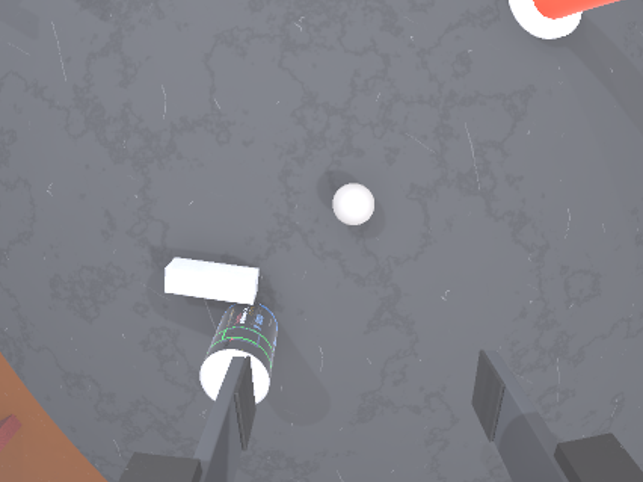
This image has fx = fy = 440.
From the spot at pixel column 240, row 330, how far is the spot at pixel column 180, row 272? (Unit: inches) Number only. 3.6
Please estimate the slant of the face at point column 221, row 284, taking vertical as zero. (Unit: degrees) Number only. 89
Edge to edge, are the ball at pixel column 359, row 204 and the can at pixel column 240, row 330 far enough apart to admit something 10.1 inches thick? no
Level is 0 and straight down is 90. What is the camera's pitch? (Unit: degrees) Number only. 75
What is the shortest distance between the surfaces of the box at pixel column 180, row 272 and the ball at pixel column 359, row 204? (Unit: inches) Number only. 4.1
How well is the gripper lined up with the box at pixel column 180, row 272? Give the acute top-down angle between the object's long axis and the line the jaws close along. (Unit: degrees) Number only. 9
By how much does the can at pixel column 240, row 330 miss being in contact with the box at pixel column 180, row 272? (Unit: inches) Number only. 0.4
